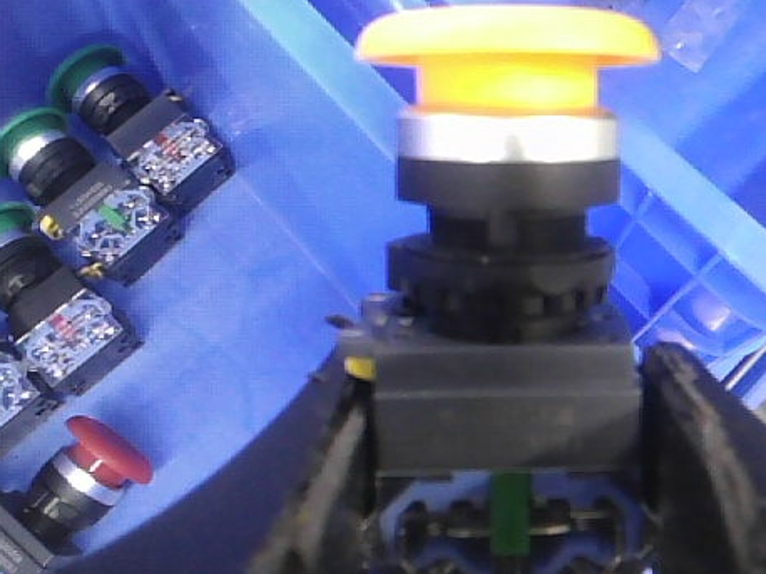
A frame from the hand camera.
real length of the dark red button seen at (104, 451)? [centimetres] 3.3 cm.
